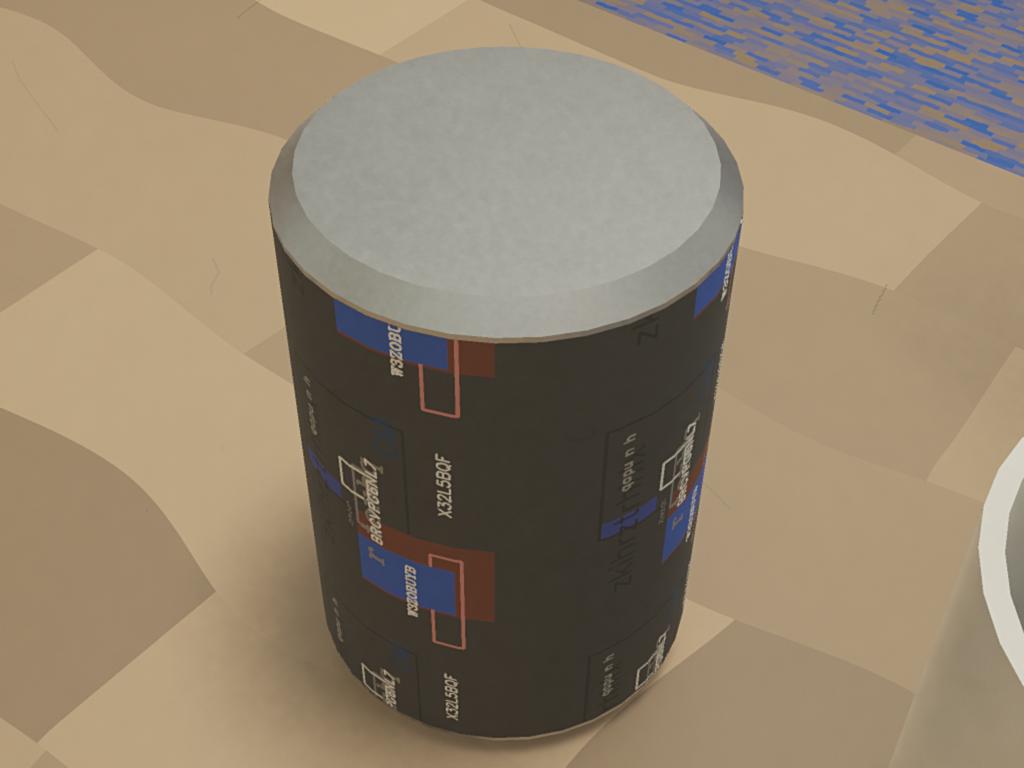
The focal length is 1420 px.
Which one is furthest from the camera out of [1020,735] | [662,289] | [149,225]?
[149,225]

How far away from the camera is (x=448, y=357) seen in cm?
19.9

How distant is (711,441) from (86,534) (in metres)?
0.14

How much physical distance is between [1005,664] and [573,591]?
3.65 inches

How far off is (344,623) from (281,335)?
10.7 centimetres

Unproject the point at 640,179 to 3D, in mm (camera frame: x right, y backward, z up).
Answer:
(20, -215, 31)

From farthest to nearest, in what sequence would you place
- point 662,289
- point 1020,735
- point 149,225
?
point 149,225 → point 662,289 → point 1020,735

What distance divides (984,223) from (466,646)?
217mm

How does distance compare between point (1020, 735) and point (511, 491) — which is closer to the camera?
point (1020, 735)

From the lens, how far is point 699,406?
22.9 cm

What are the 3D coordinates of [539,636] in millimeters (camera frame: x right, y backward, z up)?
(5, -244, -43)

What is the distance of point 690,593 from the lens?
0.30 m

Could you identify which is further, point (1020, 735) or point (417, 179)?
point (417, 179)

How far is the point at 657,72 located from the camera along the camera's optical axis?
1.451ft

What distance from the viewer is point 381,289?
0.20 metres

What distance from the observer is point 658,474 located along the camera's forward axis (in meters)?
0.23

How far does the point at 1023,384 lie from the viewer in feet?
1.12

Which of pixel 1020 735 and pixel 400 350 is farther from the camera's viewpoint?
pixel 400 350

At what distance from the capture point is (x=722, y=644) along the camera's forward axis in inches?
11.31

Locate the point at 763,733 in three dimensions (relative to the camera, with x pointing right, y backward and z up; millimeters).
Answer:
(48, -272, -67)

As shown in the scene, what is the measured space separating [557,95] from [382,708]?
0.404 feet

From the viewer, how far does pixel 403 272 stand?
0.653 feet

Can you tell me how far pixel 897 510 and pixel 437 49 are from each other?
8.71 inches
